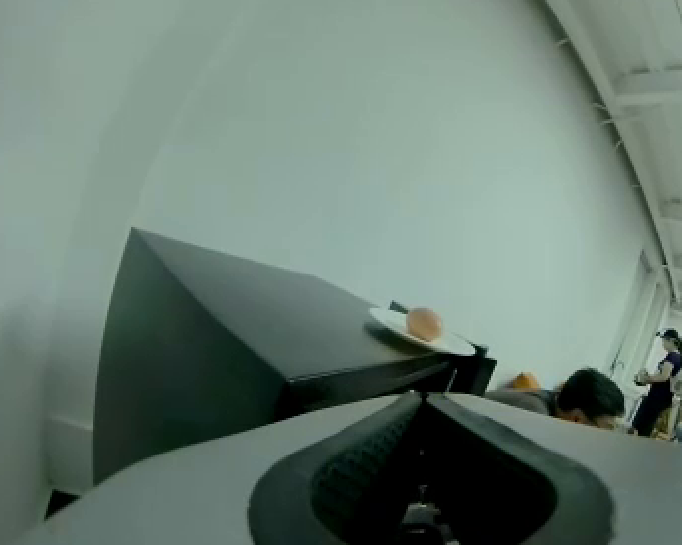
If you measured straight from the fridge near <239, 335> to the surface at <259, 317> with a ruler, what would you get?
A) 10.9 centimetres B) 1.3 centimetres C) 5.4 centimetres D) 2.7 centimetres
C) 5.4 centimetres
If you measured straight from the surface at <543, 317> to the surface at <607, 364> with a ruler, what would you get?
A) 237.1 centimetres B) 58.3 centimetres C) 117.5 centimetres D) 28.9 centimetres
A) 237.1 centimetres
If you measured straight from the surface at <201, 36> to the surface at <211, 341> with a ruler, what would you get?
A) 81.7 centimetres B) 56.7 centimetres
A) 81.7 centimetres
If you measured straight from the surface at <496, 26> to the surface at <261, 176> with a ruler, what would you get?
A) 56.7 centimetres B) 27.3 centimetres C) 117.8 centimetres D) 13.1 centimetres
C) 117.8 centimetres
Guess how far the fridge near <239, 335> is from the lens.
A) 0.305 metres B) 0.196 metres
B) 0.196 metres
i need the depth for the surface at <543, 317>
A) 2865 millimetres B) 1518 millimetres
B) 1518 millimetres
